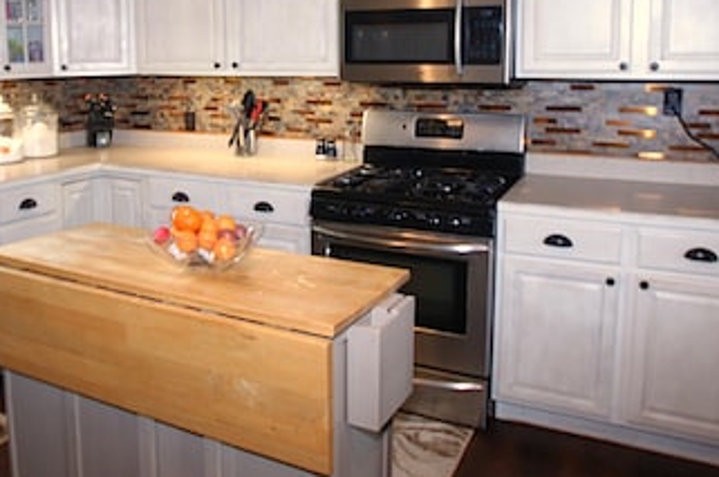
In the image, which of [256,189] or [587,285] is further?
[256,189]

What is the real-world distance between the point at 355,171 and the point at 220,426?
197cm

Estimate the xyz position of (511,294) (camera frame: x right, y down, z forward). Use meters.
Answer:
(0.60, 0.21, 2.99)

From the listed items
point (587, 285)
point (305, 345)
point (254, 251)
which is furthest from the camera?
point (587, 285)

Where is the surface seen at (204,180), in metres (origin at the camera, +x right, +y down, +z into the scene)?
(-0.77, -0.29, 3.52)

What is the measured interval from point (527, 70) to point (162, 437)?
7.13ft

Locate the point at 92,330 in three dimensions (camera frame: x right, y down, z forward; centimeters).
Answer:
(-72, 24, 192)

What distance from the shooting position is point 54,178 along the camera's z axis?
11.4 feet

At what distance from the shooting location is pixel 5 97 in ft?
12.9

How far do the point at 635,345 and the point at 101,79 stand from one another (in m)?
3.48

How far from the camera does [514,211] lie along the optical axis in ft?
9.53

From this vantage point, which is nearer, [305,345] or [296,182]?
[305,345]

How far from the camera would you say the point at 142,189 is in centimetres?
371

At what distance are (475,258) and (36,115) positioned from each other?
255 cm

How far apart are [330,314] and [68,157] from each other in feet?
9.27

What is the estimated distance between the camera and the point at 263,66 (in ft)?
12.2

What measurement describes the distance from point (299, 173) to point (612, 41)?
153cm

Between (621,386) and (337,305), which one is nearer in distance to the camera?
(337,305)

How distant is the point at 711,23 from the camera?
2.90 metres

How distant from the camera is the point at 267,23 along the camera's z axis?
3.66m

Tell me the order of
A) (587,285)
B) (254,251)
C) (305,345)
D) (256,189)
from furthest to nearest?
(256,189) > (587,285) > (254,251) > (305,345)

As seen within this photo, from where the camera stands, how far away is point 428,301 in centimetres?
310

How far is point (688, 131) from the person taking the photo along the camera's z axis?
3.24 m
